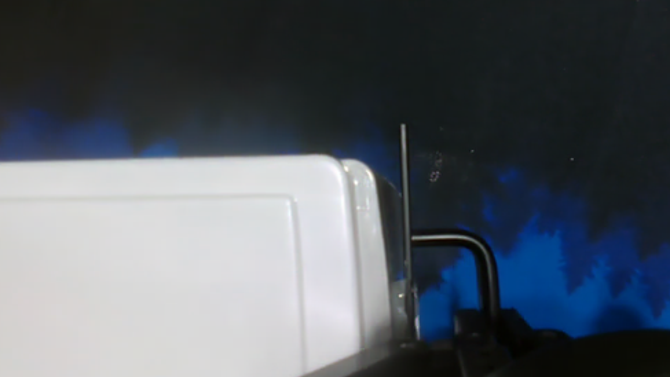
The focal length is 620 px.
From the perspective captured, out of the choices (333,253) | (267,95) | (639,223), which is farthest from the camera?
(267,95)

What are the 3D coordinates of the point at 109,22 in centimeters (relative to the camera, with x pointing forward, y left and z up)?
(40.9, 14.3, 10.6)

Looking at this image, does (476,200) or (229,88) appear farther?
(229,88)

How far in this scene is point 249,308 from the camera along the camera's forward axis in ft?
0.569

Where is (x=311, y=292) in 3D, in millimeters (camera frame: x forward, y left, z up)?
(170, 6, -28)

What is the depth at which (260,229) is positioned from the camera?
17.2 centimetres

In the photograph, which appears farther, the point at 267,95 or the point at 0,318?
the point at 267,95

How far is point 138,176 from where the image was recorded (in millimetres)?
180

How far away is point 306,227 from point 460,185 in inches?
8.41

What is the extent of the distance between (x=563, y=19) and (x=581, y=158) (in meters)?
0.084

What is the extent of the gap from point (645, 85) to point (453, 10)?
0.402ft

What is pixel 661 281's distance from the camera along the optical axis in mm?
346

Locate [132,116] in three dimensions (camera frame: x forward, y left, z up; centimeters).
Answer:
(40.2, 12.6, 4.5)

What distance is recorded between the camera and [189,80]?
398mm

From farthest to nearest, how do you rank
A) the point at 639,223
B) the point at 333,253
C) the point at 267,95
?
the point at 267,95
the point at 639,223
the point at 333,253

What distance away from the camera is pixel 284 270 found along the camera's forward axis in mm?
172

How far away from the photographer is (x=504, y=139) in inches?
14.37

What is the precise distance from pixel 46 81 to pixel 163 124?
0.083m

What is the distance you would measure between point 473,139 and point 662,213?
0.382 ft

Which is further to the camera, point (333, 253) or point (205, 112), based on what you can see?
point (205, 112)

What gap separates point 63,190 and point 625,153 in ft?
0.984

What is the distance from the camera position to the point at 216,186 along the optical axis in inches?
6.89

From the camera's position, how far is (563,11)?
364 millimetres
